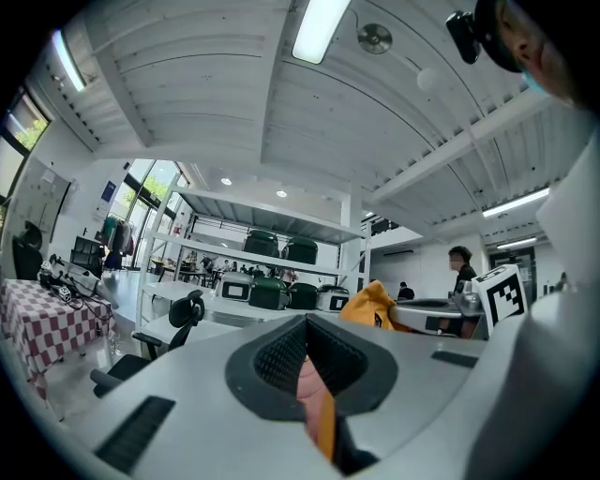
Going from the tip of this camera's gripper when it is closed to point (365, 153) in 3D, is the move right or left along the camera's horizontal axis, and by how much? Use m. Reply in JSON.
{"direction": "right", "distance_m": 0.775}

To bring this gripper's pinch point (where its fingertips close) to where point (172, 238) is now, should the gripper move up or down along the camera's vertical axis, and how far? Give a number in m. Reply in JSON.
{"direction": "up", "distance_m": 0.064}

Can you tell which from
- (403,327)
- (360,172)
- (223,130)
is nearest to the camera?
(403,327)

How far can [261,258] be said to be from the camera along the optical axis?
102.6 cm

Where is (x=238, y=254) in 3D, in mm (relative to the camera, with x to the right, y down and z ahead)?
(-460, 108, 986)

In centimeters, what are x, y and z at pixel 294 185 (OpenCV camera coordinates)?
(-9.2, -79.9, 197.5)

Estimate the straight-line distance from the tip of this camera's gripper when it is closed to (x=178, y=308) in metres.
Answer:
0.760

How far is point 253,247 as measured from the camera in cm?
119.1

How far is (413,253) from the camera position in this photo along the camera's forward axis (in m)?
3.781

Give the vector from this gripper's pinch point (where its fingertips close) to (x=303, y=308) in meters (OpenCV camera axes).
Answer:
(0.012, 0.592, 1.131)

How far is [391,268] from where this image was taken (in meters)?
4.414

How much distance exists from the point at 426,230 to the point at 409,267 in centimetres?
178.7

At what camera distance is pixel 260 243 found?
121.5 cm

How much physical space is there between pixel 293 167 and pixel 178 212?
21.014ft

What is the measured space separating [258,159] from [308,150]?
660mm

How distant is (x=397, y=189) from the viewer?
1.690m

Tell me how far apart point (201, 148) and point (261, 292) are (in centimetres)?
205.5

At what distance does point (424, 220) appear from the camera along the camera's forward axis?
254.5 centimetres

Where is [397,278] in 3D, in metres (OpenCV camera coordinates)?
(3.230, 1.317, 4.147)

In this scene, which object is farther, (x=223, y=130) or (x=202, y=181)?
(x=202, y=181)

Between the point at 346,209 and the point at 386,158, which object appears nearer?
the point at 386,158

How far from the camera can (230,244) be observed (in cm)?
615.6

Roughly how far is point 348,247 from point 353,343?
181.3cm

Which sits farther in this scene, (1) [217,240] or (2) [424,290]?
(1) [217,240]

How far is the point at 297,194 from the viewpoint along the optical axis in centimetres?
612.6

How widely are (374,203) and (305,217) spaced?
5.098 ft

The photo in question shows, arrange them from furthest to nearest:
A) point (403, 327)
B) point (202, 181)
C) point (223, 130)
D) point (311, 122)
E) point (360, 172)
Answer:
point (202, 181)
point (360, 172)
point (223, 130)
point (311, 122)
point (403, 327)
